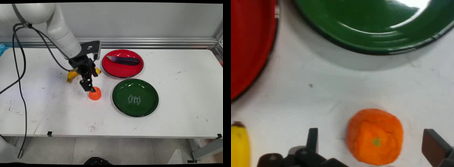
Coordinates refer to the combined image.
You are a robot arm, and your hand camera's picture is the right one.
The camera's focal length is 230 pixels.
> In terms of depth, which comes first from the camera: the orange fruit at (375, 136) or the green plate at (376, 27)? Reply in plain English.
Pretty sure it's the orange fruit.
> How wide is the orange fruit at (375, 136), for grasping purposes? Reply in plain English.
About 6.3 cm, judging by the image.
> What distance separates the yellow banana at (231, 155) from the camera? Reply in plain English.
I'd estimate 25.5 cm.
